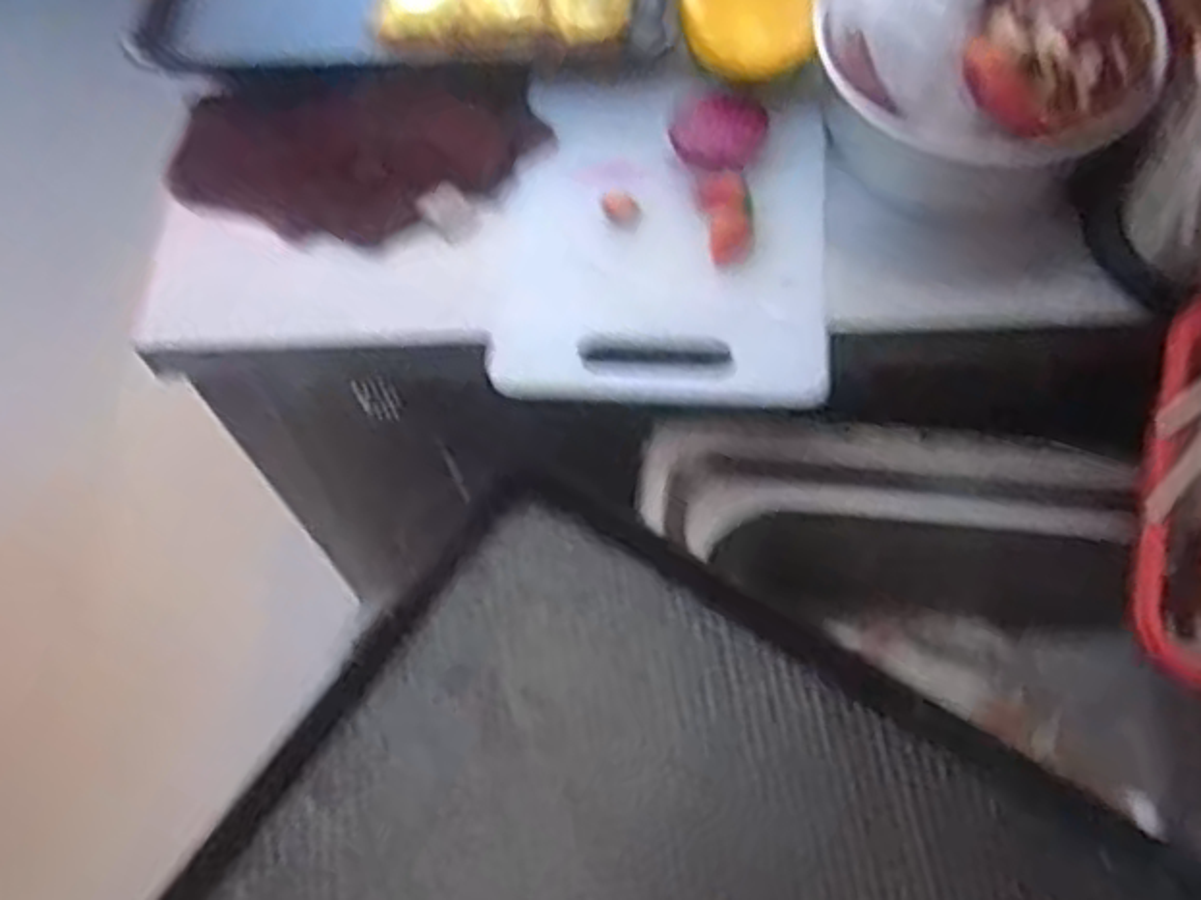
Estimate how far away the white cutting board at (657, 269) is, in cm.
73.1
